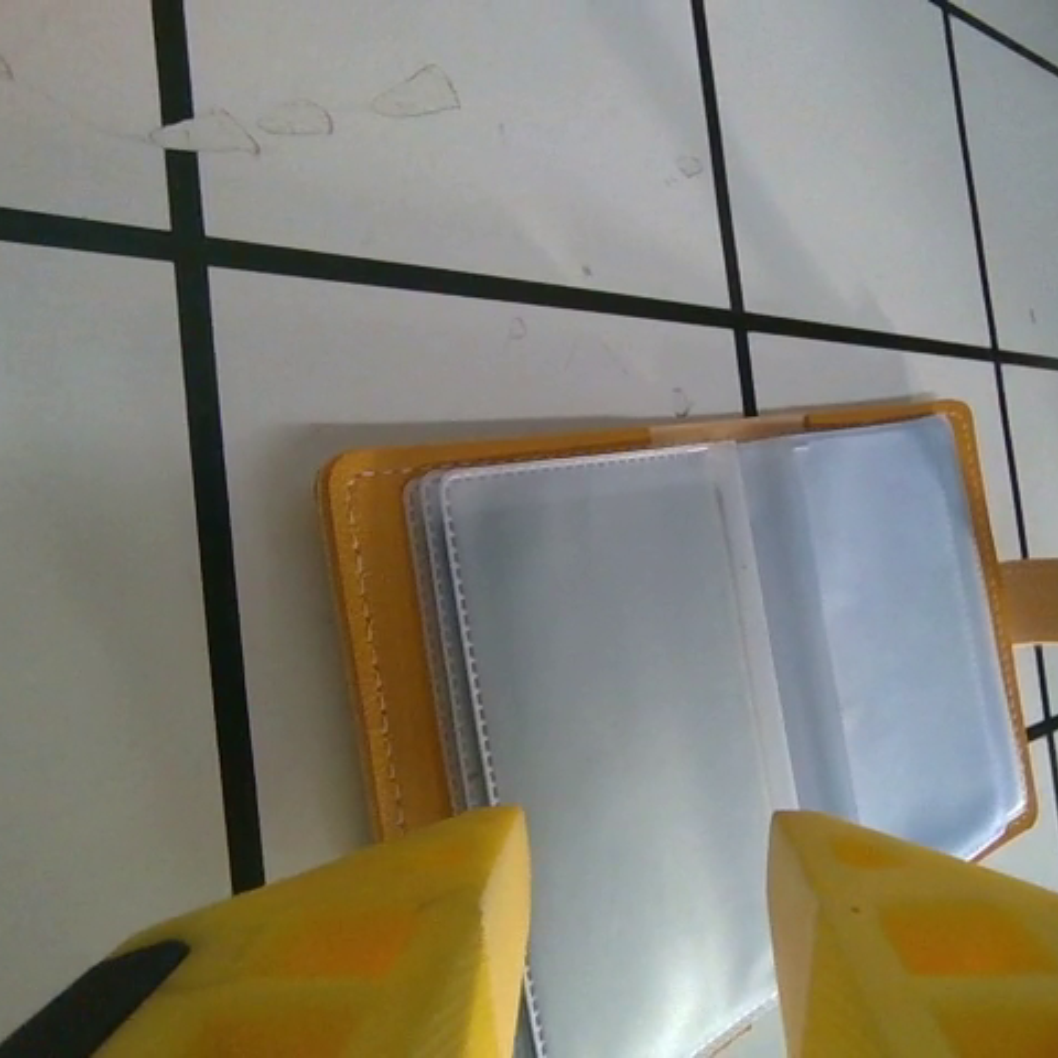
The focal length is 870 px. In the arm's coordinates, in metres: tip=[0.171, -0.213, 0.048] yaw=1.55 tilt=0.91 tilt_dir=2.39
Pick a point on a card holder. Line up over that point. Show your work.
Card holder: at (682, 662)
Spot straight below the gripper: (498, 818)
Error right in the picture ≈ 0.034 m
Error up in the picture ≈ 0.021 m
Picture right, in the arm's axes = (cos(yaw), sin(yaw)) = (cos(1.55), sin(1.55)) = (0.021, 1.000)
Picture up, in the arm's axes = (-sin(yaw), cos(yaw)) = (-1.000, 0.021)
Move = error right × picture right + error up × picture up = 0.034 × (0.021, 1.000) + 0.021 × (-1.000, 0.021) = (-0.020, 0.034) m
New position = tip + move = (0.171, -0.213) + (-0.020, 0.034) = (0.151, -0.179) m
Distance to move = √((-0.020)² + 0.034²) = 0.039 m
Lined up before moving (within 0.02 m)? 0.039 ≥ 0.02, so no
